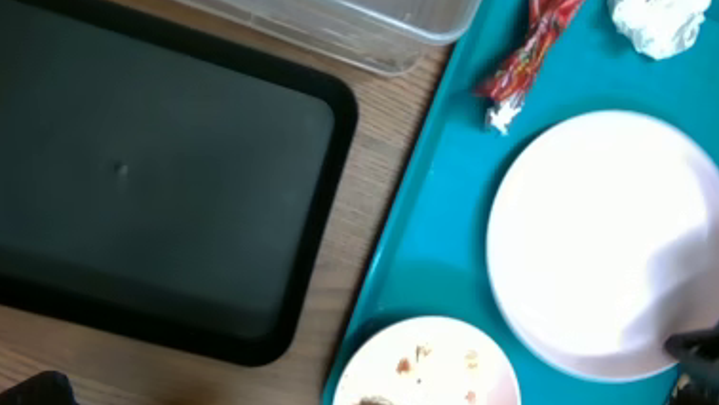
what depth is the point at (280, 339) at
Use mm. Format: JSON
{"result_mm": 409}
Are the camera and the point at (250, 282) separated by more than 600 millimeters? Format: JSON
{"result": false}
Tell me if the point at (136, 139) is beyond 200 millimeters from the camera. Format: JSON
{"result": true}
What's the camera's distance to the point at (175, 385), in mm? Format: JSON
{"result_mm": 403}
